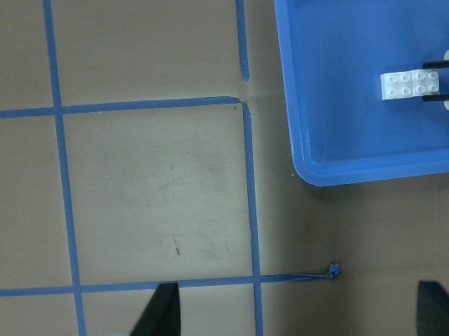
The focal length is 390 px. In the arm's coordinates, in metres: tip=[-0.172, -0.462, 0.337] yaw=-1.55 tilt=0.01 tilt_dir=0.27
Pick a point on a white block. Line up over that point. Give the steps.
White block: at (421, 82)
Where the gripper would land: (281, 166)
Gap right in the image: about 0.171 m
Gap up in the image: about 0.105 m
Image right, in the arm's axes = (cos(yaw), sin(yaw)) = (cos(-1.55), sin(-1.55)) = (0.021, -1.000)
Image up, in the arm's axes = (-sin(yaw), cos(yaw)) = (1.000, 0.021)
Move = gap right * image right + gap up * image up = 0.171 * (0.021, -1.000) + 0.105 * (1.000, 0.021) = (0.109, -0.169) m
Target = tip + move = (-0.172, -0.462) + (0.109, -0.169) = (-0.063, -0.631) m
Length of the move = sqrt(0.109^2 + (-0.169)^2) = 0.201 m
Already lined up (within 0.02 m)? 0.201 >= 0.02, so no
